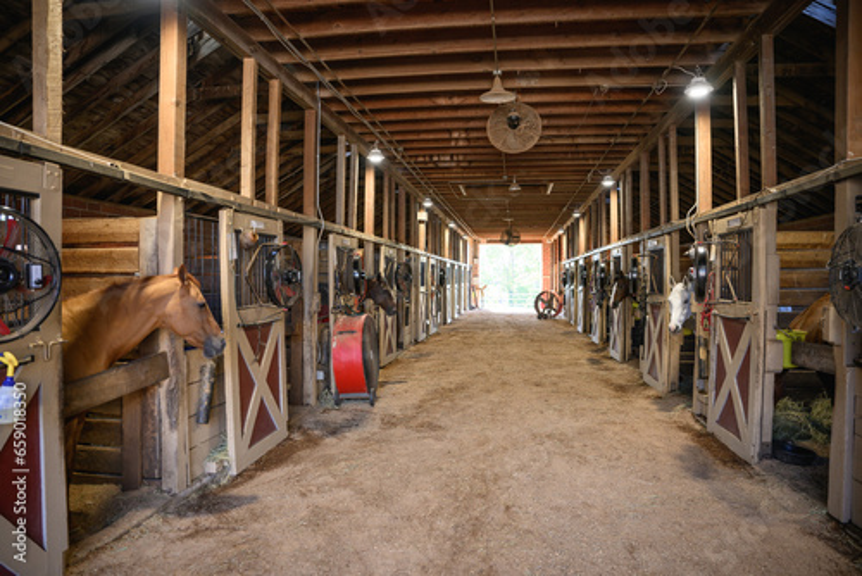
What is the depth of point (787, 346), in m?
4.020
